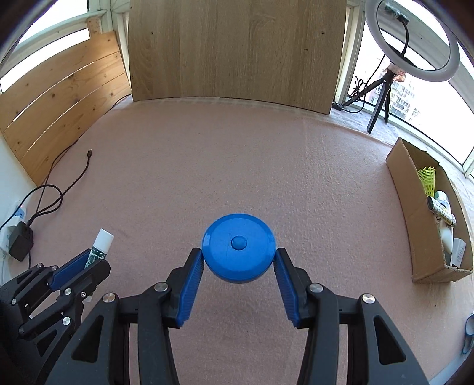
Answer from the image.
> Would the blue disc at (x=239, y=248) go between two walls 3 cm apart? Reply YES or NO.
NO.
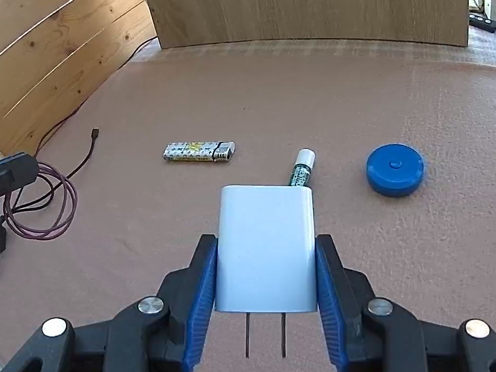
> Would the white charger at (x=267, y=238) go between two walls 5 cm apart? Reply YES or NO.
YES.
